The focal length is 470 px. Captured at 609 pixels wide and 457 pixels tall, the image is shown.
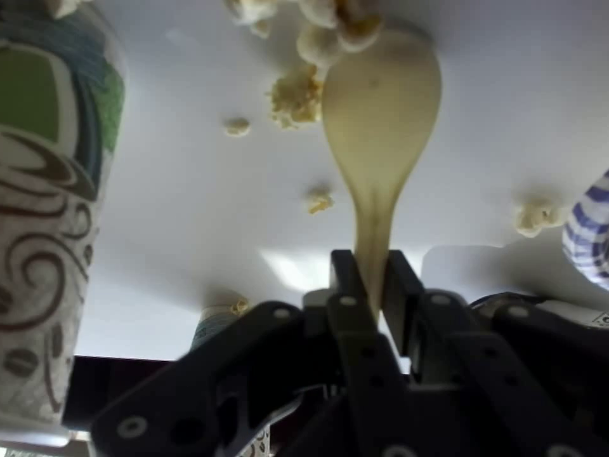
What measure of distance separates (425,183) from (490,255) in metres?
0.074

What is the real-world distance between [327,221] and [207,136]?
0.076 m

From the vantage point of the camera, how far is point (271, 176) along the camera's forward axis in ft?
0.652

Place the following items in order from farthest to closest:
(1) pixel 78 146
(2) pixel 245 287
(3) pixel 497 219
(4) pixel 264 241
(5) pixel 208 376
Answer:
1. (2) pixel 245 287
2. (4) pixel 264 241
3. (3) pixel 497 219
4. (1) pixel 78 146
5. (5) pixel 208 376

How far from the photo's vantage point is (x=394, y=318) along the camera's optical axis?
14.9 centimetres

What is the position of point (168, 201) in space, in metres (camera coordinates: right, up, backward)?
(-0.068, 0.013, -0.227)

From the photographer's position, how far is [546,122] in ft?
0.516

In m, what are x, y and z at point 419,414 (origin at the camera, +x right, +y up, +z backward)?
(0.021, -0.034, -0.086)

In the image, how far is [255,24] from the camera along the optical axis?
133 millimetres

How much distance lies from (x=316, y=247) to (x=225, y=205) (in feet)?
0.191

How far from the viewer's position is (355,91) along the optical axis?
0.456 feet

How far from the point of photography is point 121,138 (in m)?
0.186

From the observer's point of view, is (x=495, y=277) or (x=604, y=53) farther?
(x=495, y=277)

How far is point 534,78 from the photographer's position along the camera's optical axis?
0.466 feet

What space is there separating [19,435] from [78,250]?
0.042 meters

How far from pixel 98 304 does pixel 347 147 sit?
329 millimetres

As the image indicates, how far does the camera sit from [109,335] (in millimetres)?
490

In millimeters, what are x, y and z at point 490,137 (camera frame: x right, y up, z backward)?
(64, 32, -166)

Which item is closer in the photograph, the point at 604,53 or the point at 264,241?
the point at 604,53

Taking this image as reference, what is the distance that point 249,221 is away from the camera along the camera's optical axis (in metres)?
0.237

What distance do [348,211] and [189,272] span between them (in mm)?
137

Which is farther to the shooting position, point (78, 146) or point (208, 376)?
point (78, 146)

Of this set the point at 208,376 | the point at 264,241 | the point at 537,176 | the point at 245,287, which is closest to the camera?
the point at 208,376
